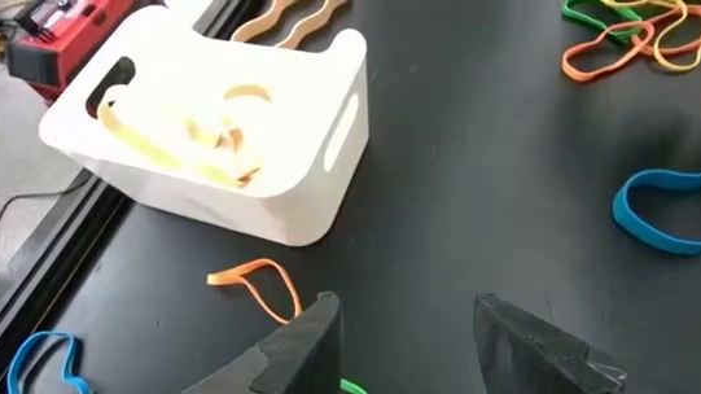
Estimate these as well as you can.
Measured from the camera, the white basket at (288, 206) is 24 cm away.
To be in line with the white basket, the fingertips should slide 6 cm to the left.
